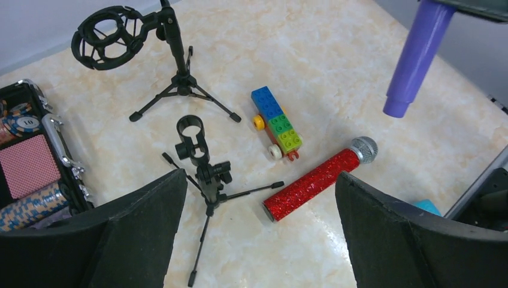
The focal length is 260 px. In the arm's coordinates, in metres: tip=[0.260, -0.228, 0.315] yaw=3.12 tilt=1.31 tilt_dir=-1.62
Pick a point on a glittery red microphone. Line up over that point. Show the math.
Glittery red microphone: at (292, 197)
Spot straight below the gripper: (239, 234)
Gap right in the picture ~ 0.081 m
Gap up in the picture ~ 0.054 m
Picture right, in the arm's axes = (cos(yaw), sin(yaw)) = (cos(3.12), sin(3.12)) = (-1.000, 0.022)
Picture up, in the arm's axes = (-sin(yaw), cos(yaw)) = (-0.022, -1.000)
Move = gap right * picture right + gap up * picture up = 0.081 * (-1.000, 0.022) + 0.054 * (-0.022, -1.000) = (-0.082, -0.052) m
New position = tip + move = (0.260, -0.228) + (-0.082, -0.052) = (0.178, -0.280) m
Distance to move = sqrt((-0.082)**2 + (-0.052)**2) = 0.097 m
Lined up before the move (within 0.02 m)? 0.097 >= 0.02, so no
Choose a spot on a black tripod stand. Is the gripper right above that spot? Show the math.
Black tripod stand: at (159, 20)
Spot straight below the gripper: (239, 234)
Gap right in the picture ~ -0.118 m
Gap up in the picture ~ 0.236 m
Picture right, in the arm's axes = (cos(yaw), sin(yaw)) = (cos(3.12), sin(3.12)) = (-1.000, 0.022)
Picture up, in the arm's axes = (-sin(yaw), cos(yaw)) = (-0.022, -1.000)
Move = gap right * picture right + gap up * picture up = -0.118 * (-1.000, 0.022) + 0.236 * (-0.022, -1.000) = (0.113, -0.239) m
New position = tip + move = (0.260, -0.228) + (0.113, -0.239) = (0.373, -0.467) m
Distance to move = sqrt(0.113**2 + (-0.239)**2) = 0.264 m
Lined up (within 0.02 m)? 0.264 >= 0.02, so no
